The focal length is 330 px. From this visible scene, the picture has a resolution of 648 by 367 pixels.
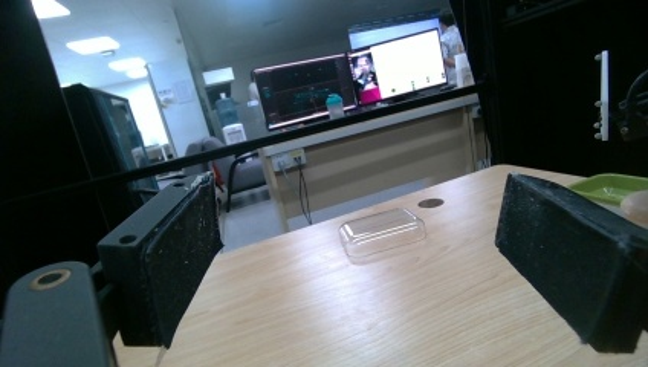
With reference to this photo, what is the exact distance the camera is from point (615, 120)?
317 millimetres

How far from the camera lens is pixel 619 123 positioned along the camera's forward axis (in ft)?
1.04

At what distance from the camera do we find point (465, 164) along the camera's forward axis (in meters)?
1.75
